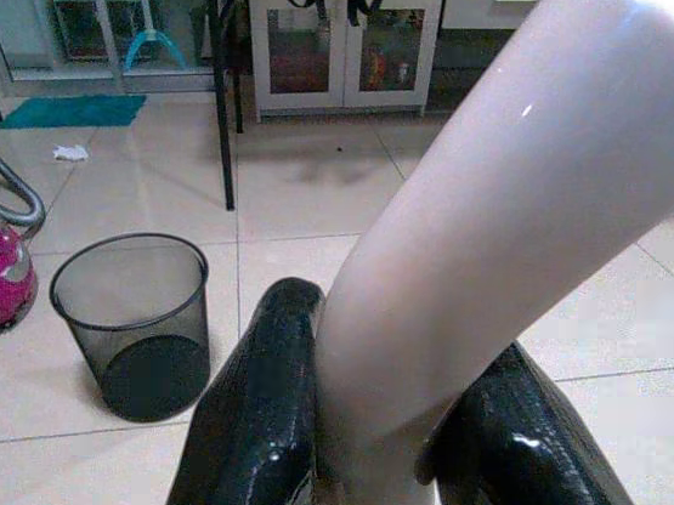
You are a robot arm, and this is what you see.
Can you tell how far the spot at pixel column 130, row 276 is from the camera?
Maybe 33.3 inches.
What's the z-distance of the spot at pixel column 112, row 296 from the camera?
I'd estimate 33.2 inches.
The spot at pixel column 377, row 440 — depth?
Approximately 2.6 inches.
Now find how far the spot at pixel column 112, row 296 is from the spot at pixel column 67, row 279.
approx 3.9 inches
